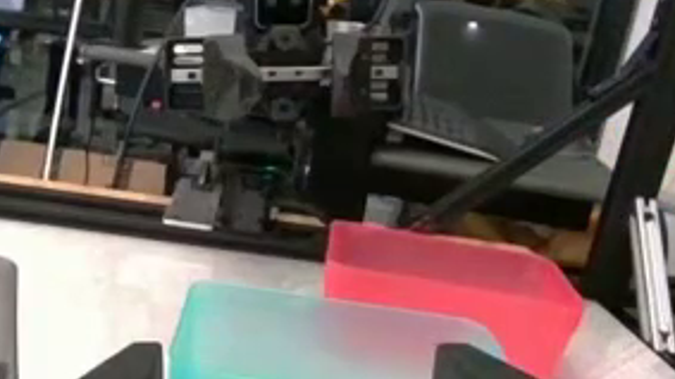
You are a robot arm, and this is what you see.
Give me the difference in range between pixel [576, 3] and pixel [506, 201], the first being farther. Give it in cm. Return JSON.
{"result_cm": 236.4}
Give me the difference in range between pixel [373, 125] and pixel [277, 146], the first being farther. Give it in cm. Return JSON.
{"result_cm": 36.1}
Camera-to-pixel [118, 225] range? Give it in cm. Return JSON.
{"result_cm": 75.4}
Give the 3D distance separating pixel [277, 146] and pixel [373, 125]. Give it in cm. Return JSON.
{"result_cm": 37.8}
